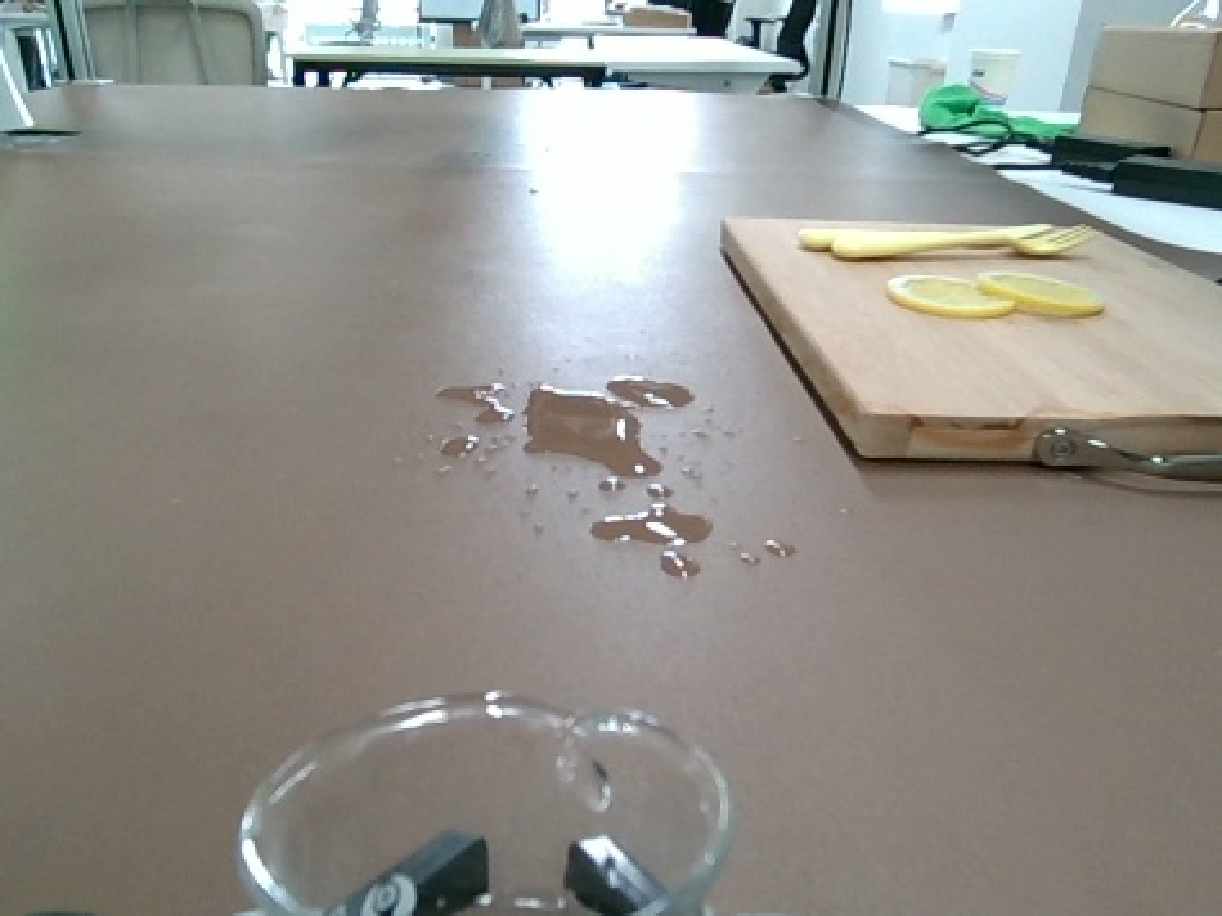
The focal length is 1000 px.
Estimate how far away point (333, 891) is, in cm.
17.3
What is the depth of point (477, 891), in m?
0.17
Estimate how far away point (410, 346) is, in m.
0.44
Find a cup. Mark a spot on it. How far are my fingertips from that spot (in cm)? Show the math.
Where the fingertips would meet: at (537, 866), depth ~ 16.4 cm
Cup: at (479, 873), depth ~ 17.5 cm
Ahead = object depth - fingertip depth = 17.5 - 16.4 = 1.1 cm
Right of the fingertips ~ -1.1 cm
Down from the fingertips ~ 0.6 cm
Straight-line distance = sqrt(ahead**2 + right**2 + down**2) = sqrt(1.1**2 + (-1.1)**2 + 0.6**2) = 1.7 cm
